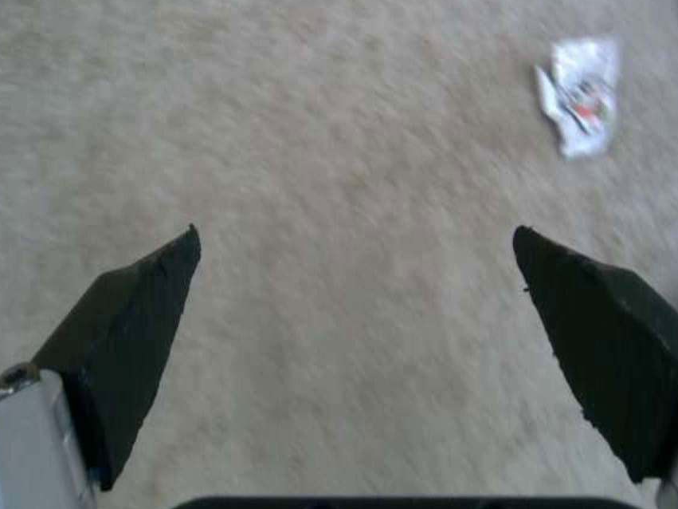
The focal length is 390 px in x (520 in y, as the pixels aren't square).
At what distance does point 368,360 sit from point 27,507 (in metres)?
0.22

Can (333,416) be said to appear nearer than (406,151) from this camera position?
Yes

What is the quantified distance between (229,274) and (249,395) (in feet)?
0.20

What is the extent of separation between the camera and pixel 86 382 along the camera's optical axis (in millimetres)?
67

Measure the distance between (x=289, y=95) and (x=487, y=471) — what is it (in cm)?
24.7

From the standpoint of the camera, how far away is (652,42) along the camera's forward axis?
0.39m

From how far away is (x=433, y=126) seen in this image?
0.32 meters

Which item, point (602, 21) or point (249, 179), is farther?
point (602, 21)

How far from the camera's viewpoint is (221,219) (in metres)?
0.27

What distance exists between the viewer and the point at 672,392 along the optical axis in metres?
0.07

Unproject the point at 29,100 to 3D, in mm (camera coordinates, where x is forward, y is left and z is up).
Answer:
(265, 221, 82)

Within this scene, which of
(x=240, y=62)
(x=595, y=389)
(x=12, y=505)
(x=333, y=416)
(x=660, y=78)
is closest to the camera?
(x=12, y=505)

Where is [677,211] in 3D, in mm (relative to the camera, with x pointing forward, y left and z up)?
(340, -293, 28)

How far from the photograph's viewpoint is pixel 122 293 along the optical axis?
8.3cm

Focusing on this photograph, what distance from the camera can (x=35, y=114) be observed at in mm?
263

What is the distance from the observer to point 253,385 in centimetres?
24.4

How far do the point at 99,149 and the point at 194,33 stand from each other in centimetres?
10.1

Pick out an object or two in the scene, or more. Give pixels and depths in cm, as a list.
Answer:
- small white wrapper (581, 95): 35.5 cm
